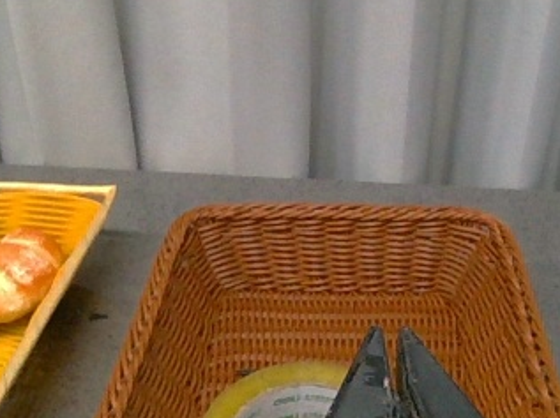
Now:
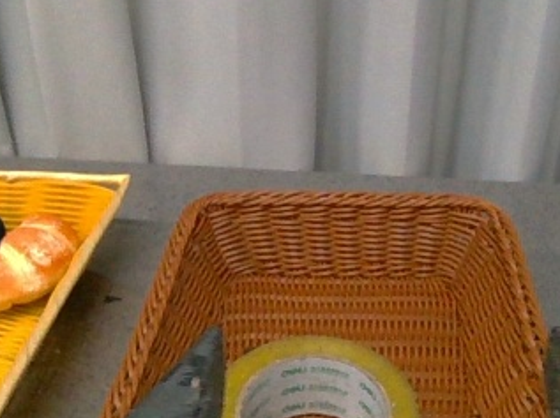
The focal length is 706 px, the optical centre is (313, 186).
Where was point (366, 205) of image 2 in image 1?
[362, 218]
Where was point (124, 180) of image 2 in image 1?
[110, 192]
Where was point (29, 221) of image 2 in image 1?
[11, 235]
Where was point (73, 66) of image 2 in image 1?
[58, 71]
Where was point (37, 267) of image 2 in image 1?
[19, 285]
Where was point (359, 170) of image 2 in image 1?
[355, 177]
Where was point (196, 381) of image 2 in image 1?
on the gripper
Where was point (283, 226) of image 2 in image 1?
[276, 240]
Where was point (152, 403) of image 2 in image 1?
on the gripper
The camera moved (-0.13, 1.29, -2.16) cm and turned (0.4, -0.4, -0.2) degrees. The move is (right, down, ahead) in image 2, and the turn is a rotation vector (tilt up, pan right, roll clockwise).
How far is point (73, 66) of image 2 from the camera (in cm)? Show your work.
Match in image 1: (58, 71)
Lens distortion: small
With the camera's turn undone = (58, 71) rotated by (-0.4, 0.4, 0.2) degrees = (64, 75)
Disparity in x = 64 - 73 = -9 px, too small to triangulate
Depth: about 67.0 cm
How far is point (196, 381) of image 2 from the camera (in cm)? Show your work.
Match in image 1: it moves with the camera, so can't triangulate
Depth: about 8.8 cm
